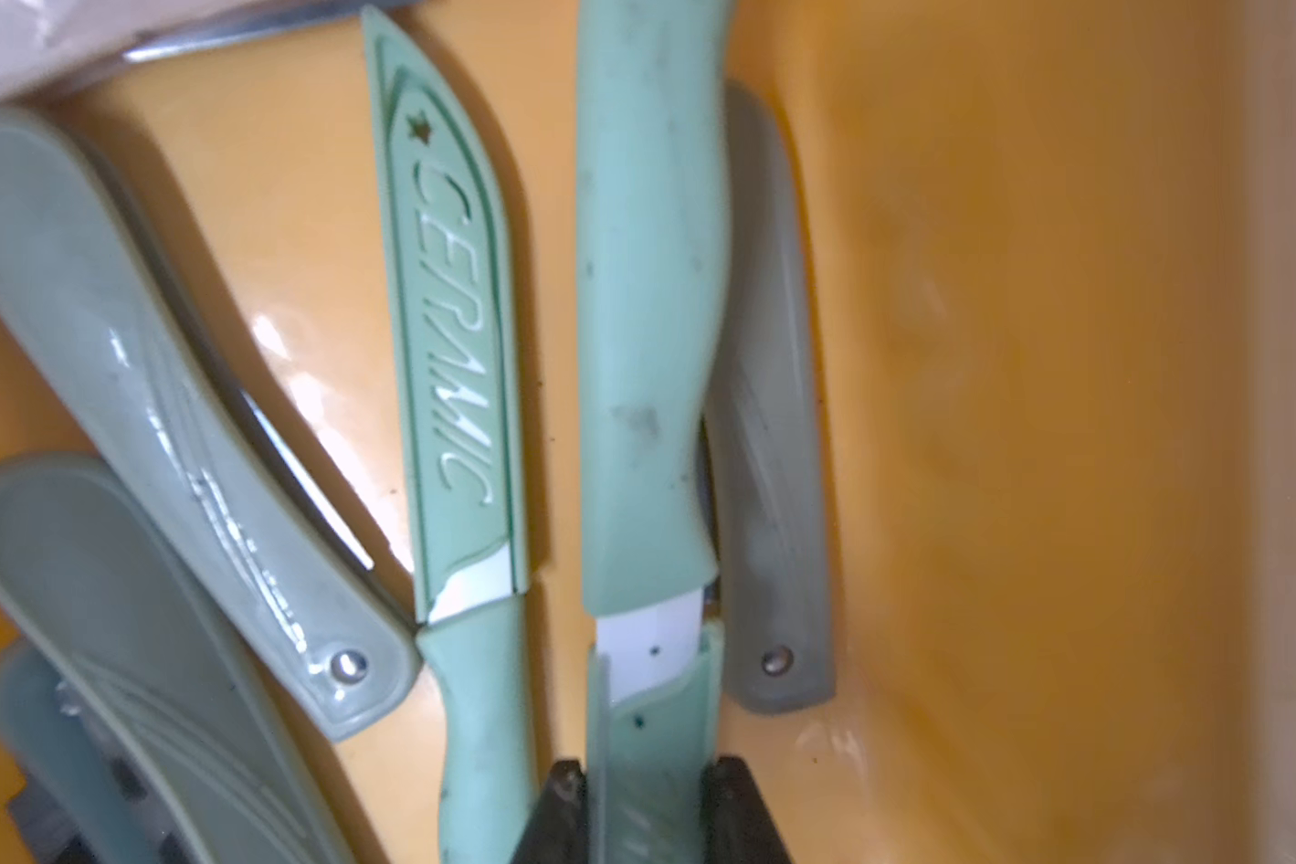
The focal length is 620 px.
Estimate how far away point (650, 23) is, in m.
0.066
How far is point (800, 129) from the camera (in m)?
0.095
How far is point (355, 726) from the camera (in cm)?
10.4
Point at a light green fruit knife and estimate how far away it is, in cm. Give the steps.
Location: (447, 247)
Edges: (407, 486), (522, 476)
Span in the image = sqrt((522 - 407)^2 + (486 - 476)^2) = 115 px
Actual span: about 1.8 cm
Distance from the camera = focal length * actual span / span in the image = 620 * 1.8 / 115 = 9.7 cm
